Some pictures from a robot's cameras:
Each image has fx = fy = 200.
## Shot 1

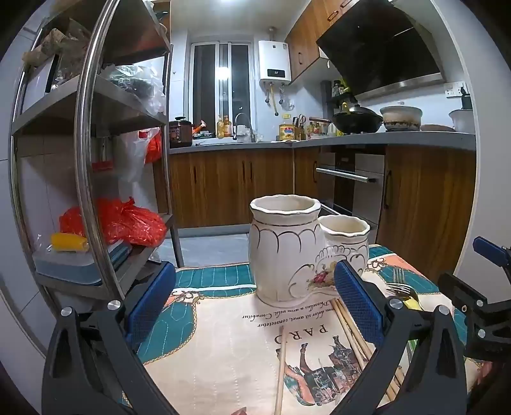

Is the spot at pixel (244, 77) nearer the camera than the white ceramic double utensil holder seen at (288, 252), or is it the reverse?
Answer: Between the spot at pixel (244, 77) and the white ceramic double utensil holder seen at (288, 252), the one more in the foreground is the white ceramic double utensil holder seen at (288, 252).
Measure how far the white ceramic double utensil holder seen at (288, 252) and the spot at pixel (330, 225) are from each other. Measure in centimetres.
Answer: Straight-line distance, the white ceramic double utensil holder seen at (288, 252) to the spot at pixel (330, 225): 11.6 cm.
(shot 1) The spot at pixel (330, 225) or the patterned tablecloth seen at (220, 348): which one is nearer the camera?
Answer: Comparing the spot at pixel (330, 225) and the patterned tablecloth seen at (220, 348), the smaller distance from the camera belongs to the patterned tablecloth seen at (220, 348).
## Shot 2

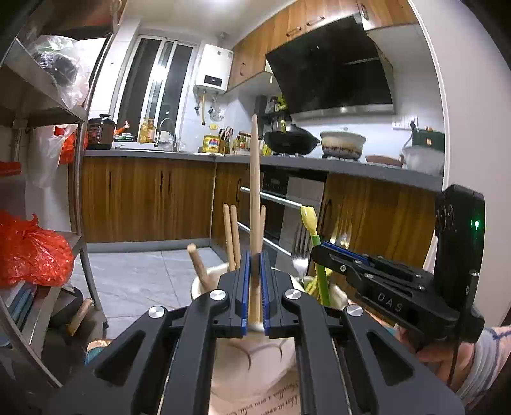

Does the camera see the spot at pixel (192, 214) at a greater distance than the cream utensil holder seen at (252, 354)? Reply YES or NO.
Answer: YES.
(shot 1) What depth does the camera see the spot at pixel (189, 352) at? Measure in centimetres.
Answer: From where the picture was taken, the spot at pixel (189, 352) is about 16.0 cm away.
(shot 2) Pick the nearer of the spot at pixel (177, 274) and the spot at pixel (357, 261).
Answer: Looking at the spot at pixel (177, 274) and the spot at pixel (357, 261), the camera sits closer to the spot at pixel (357, 261).
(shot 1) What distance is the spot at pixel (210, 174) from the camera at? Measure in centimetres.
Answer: The spot at pixel (210, 174) lies at roughly 157.9 cm from the camera.
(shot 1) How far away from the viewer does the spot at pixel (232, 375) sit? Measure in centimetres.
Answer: The distance from the camera to the spot at pixel (232, 375) is 13.6 cm.
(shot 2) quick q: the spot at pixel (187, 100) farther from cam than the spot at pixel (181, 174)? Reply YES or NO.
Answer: YES.
